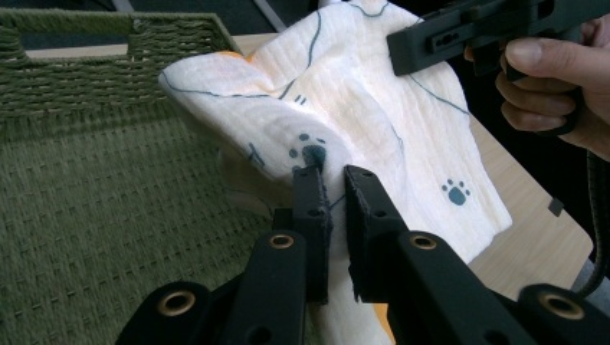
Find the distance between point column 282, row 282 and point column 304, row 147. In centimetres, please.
Going straight from point column 282, row 282 to point column 304, row 147 covers 5.3 cm.
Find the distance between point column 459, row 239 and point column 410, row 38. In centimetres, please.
Going straight from point column 459, row 239 to point column 410, row 38 covers 11.6 cm.
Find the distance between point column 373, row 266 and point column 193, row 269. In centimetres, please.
Going straight from point column 373, row 266 to point column 193, row 269 covers 25.3 cm.
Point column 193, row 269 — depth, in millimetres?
From where the picture was taken, point column 193, row 269 is about 290 mm away.
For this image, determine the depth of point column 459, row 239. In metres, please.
The estimated depth of point column 459, row 239 from the camera is 0.180 m.
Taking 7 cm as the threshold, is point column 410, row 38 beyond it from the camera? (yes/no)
Yes.
